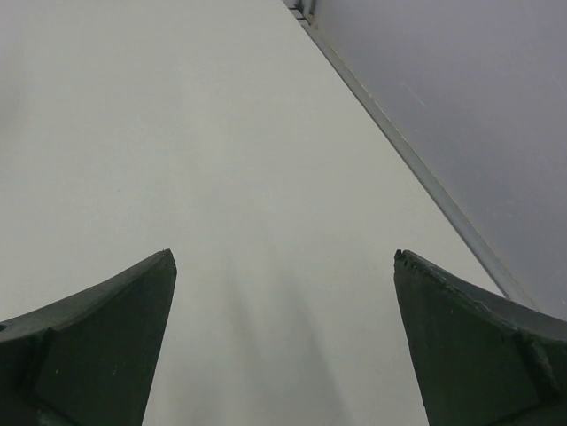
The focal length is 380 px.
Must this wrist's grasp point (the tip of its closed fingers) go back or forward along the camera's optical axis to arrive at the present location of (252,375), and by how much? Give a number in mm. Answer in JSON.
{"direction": "forward", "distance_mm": 64}

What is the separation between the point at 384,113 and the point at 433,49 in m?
0.092

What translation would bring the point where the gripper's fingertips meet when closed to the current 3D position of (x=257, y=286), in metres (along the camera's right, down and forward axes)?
(-0.017, 0.030, 0.099)

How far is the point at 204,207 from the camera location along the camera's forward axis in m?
0.281

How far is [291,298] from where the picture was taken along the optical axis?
24.7 cm

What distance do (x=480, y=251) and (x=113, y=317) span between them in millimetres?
321

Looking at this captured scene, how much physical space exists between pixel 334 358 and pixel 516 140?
23.6 cm

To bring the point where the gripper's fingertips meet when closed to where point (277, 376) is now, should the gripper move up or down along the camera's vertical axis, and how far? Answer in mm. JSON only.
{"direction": "down", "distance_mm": 75}

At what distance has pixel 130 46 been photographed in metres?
0.392

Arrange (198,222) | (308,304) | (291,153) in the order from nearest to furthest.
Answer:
(308,304)
(198,222)
(291,153)

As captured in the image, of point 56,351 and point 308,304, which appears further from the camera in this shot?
point 308,304

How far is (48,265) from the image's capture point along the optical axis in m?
0.232

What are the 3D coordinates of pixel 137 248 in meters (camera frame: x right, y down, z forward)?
(-0.095, 0.023, 0.250)

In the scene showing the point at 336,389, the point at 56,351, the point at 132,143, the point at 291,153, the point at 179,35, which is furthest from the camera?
the point at 179,35

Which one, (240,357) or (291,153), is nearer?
(240,357)

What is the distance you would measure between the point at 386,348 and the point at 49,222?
0.232m

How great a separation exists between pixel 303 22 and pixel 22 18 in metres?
0.327

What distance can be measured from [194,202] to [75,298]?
0.188m

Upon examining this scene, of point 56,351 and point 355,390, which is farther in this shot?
point 355,390

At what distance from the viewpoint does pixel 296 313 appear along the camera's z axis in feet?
0.790

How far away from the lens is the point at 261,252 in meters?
0.264

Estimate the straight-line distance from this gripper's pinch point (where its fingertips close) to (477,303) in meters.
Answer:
0.076

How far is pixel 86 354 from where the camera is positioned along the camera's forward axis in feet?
0.275

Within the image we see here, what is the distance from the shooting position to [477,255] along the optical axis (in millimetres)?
328

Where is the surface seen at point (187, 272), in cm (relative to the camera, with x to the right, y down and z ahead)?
(-6.1, 3.8, 24.6)

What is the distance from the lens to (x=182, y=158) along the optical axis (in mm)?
307

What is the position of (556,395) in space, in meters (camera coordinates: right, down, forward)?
(0.043, 0.029, 0.059)
